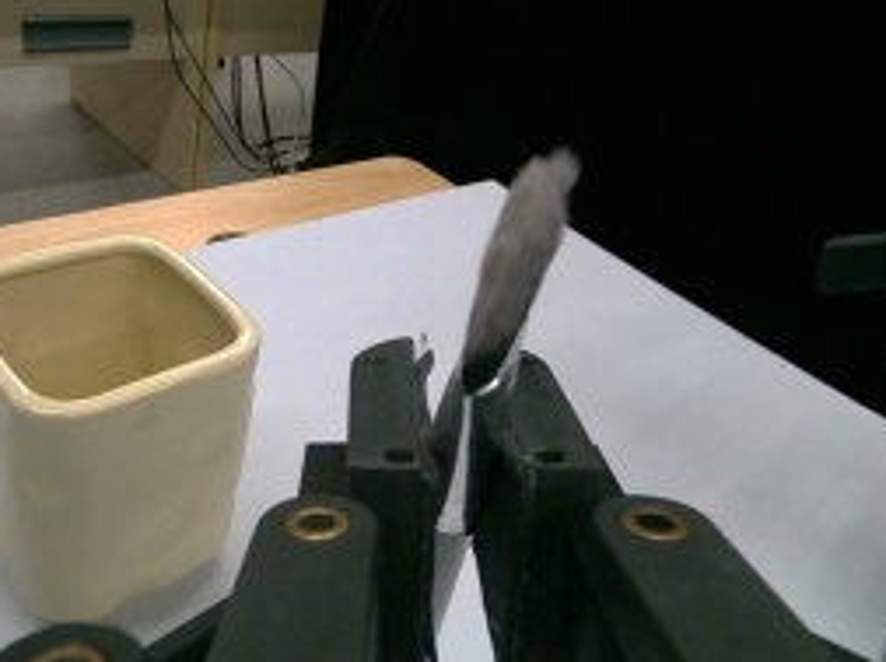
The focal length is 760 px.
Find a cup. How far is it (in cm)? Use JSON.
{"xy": [96, 450], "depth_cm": 20.9}
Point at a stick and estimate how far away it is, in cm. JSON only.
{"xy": [513, 271], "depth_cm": 8.0}
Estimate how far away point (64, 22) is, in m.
1.393
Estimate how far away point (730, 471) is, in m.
0.416
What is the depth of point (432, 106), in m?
1.489
